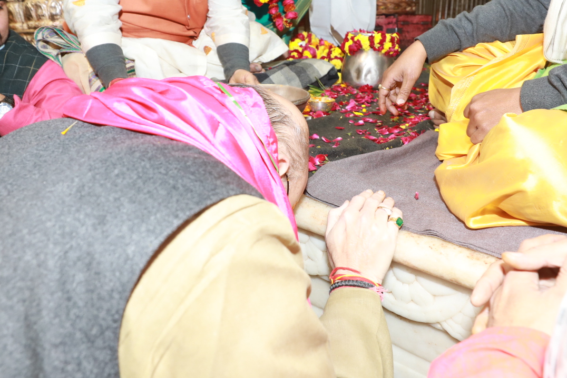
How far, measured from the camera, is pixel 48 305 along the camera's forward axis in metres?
0.68

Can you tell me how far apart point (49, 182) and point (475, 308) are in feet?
3.72

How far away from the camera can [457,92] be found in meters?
2.02

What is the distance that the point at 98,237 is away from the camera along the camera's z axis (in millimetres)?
696

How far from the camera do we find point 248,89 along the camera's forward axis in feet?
3.80

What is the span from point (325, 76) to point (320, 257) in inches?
80.3

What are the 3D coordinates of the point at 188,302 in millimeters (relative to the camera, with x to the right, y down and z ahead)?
(-128, 151, 674)

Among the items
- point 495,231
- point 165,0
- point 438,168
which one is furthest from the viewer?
point 165,0

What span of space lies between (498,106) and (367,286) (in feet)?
2.58

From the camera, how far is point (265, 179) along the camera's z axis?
3.39ft

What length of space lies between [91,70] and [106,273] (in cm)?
213

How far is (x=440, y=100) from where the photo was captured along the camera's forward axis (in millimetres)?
2226

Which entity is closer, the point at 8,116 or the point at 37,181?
the point at 37,181

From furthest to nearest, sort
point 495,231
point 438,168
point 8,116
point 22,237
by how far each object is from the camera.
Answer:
point 8,116 → point 438,168 → point 495,231 → point 22,237

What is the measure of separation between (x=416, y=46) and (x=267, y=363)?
1.76 m

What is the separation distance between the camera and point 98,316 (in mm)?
690

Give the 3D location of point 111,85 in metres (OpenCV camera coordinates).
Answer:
(-0.36, -0.22, 1.02)

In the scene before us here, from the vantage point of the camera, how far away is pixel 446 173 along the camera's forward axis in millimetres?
1594

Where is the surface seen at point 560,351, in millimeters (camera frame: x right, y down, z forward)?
(300, 174, 557)

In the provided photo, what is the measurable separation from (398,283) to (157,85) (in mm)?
953

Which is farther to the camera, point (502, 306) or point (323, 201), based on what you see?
point (323, 201)

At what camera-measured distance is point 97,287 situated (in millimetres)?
690
